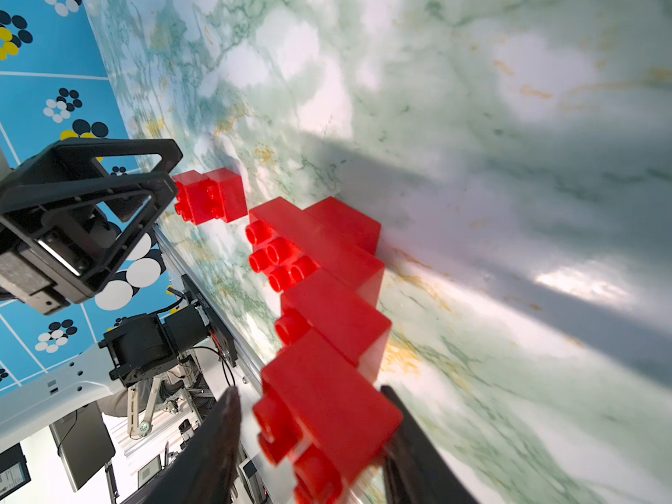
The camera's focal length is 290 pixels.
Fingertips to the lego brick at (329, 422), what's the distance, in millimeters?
29 mm.
